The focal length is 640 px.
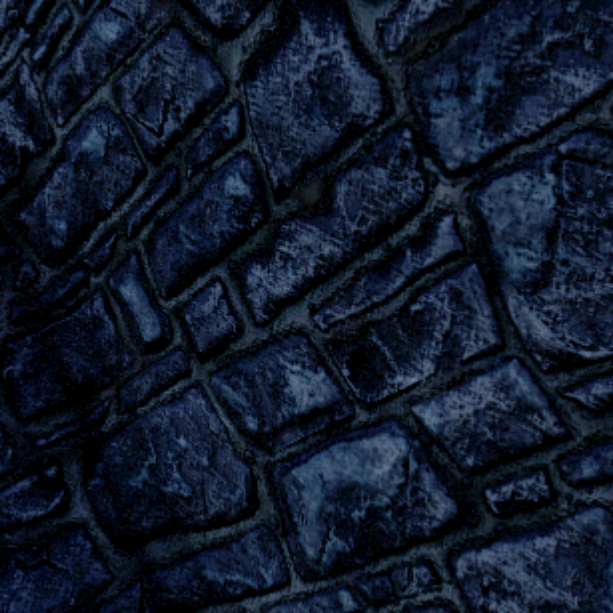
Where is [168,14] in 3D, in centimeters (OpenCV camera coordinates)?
(-72, -155, 331)

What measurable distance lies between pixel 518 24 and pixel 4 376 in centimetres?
377

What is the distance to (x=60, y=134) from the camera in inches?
165

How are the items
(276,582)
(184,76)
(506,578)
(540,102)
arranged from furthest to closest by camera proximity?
1. (276,582)
2. (184,76)
3. (506,578)
4. (540,102)

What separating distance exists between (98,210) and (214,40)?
144 cm

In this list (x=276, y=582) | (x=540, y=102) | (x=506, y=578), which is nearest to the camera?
(x=540, y=102)

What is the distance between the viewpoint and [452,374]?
9.11ft

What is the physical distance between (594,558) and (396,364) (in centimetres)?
109

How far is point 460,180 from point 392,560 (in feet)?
6.14

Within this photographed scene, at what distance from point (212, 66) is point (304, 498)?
2261mm

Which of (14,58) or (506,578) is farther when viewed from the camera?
(14,58)

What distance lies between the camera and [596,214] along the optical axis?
2.18 meters

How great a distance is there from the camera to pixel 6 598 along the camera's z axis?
411cm

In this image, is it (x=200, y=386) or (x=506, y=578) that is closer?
(x=506, y=578)

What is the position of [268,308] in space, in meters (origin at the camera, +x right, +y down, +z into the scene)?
(-0.17, -0.01, 3.39)

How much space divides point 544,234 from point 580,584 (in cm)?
142

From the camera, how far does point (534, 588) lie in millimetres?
2805

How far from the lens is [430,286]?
273 cm

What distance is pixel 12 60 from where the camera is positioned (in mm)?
4327

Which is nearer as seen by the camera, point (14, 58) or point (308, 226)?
point (308, 226)

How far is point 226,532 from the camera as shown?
4066 millimetres

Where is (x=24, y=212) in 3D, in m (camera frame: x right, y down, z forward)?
(-1.84, -0.67, 4.60)

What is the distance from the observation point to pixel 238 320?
3.56 metres
